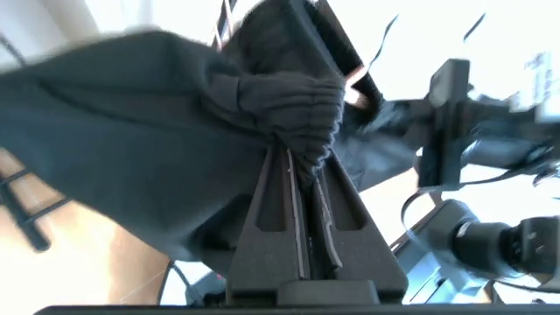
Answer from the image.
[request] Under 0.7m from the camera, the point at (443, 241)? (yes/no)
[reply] yes
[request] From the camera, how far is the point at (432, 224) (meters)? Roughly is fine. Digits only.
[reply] 0.48
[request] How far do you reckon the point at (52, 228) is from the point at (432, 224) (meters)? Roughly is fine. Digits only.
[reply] 1.28
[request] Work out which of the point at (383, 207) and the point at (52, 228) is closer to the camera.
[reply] point at (52, 228)
